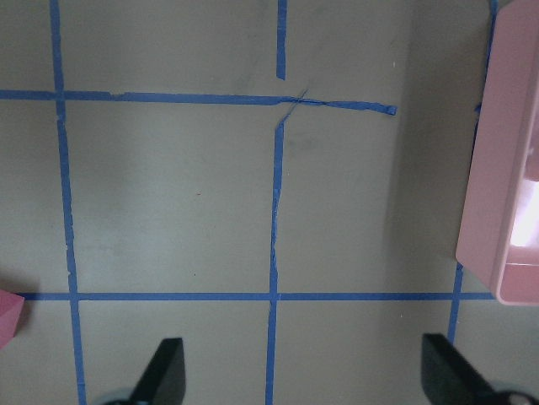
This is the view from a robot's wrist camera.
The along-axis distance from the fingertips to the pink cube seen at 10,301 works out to 27.9 centimetres.
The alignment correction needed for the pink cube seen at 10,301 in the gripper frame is 31.6 centimetres left and 8.5 centimetres down.
